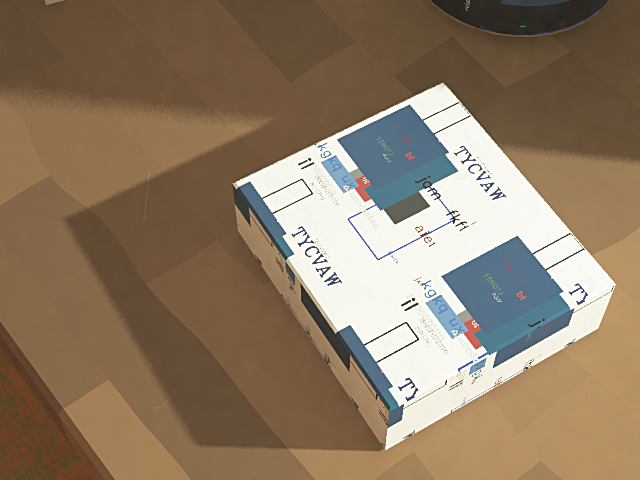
1. which is nearer, point <398, 292> or point <553, 5>
point <398, 292>
2. If I'm looking through this camera, how far away is the box near <419, 261>?
32.6 cm
3. Compute the depth of point <55, 303> in camera coordinates.
35.0 cm
4. distance point <514, 322> and the box near <419, 261>
3.1 cm
5. Does point <514, 322> lie beyond 13 cm of the camera?
yes
